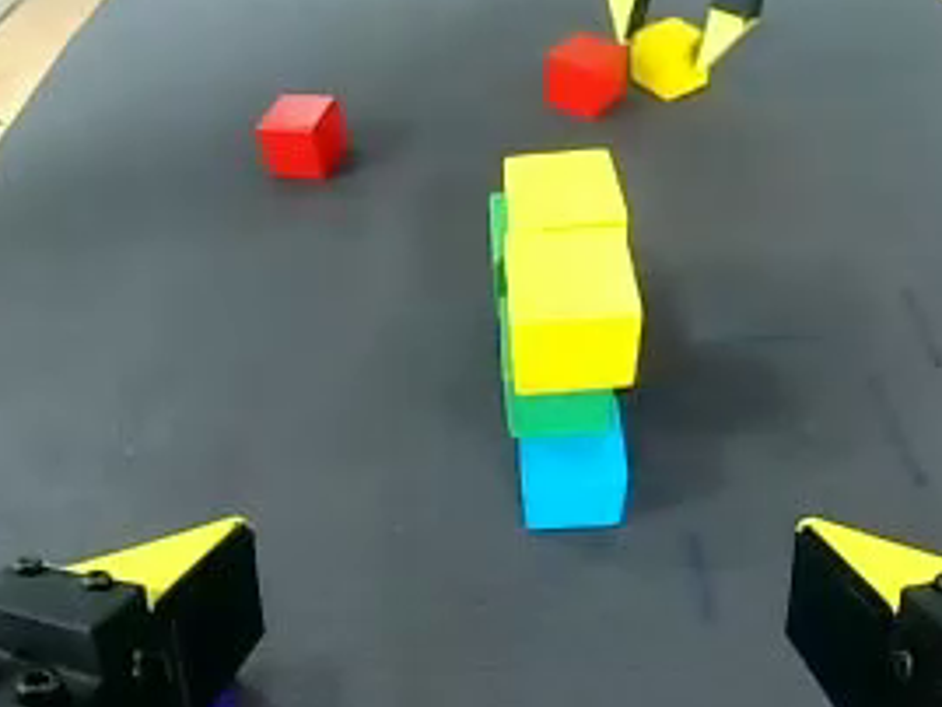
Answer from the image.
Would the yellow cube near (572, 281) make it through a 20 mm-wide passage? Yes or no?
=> No.
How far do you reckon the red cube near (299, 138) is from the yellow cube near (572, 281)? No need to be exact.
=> About 203 mm.
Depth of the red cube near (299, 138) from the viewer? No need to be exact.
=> About 324 mm.
